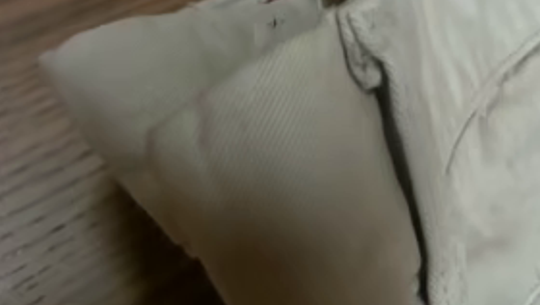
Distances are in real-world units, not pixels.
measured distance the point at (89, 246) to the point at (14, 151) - 3 cm
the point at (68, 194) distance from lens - 19 cm
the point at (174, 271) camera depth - 19 cm
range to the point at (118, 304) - 18 cm
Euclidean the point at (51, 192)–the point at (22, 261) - 2 cm
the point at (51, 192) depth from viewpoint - 18 cm
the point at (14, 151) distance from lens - 18 cm
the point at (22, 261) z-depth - 18 cm
